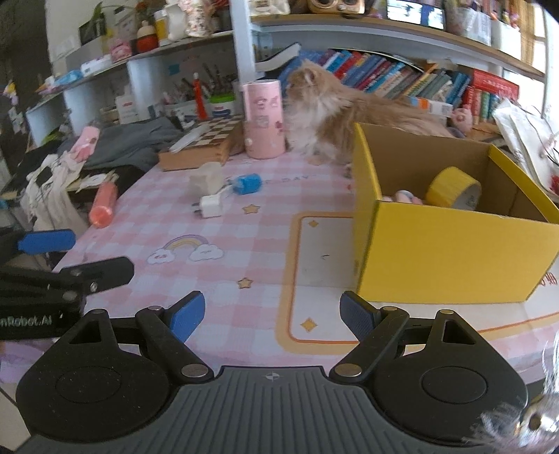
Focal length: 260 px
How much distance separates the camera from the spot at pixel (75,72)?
67.8 cm
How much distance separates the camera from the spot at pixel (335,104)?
47.8 cm
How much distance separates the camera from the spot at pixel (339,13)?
44.2 cm
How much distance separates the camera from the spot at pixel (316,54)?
57.8 cm
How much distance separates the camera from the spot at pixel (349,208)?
36.6 cm
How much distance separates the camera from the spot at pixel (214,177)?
38.7 cm
